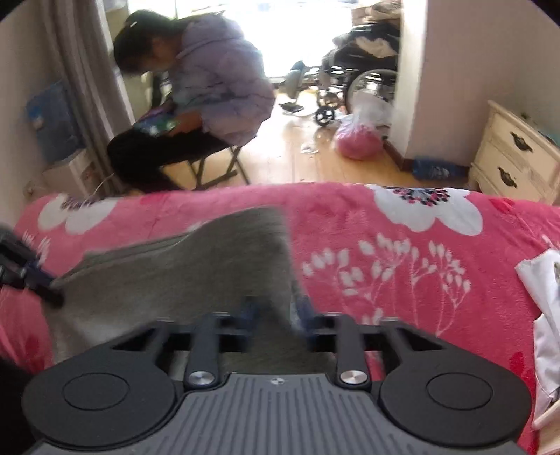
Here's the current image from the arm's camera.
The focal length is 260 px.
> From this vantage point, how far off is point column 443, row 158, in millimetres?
1166
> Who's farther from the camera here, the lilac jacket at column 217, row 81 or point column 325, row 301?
lilac jacket at column 217, row 81
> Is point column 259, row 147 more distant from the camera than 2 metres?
Nope.
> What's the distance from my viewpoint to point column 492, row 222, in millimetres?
283
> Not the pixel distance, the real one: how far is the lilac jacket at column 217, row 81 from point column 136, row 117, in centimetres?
77.1
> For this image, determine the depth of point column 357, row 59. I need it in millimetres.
1233
